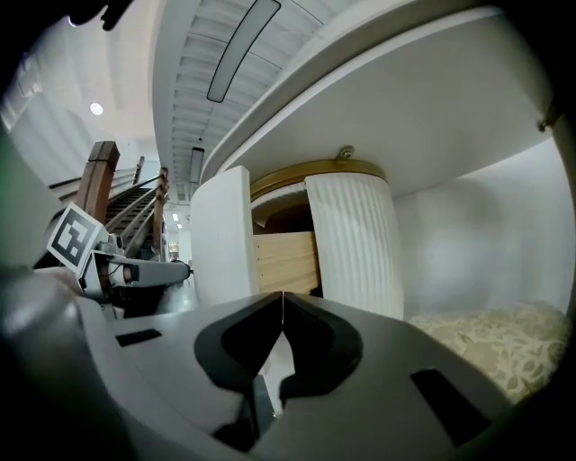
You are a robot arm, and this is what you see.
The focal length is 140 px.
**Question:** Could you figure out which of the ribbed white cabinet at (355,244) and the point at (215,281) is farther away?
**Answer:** The ribbed white cabinet at (355,244)

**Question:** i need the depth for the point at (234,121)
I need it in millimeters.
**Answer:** 1791 millimeters

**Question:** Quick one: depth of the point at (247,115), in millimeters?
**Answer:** 118 millimeters

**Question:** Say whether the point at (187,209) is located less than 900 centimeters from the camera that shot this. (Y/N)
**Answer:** Y

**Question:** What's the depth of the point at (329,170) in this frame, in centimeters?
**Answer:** 18.4 centimeters

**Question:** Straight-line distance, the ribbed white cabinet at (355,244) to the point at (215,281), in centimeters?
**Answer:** 17.4 centimeters

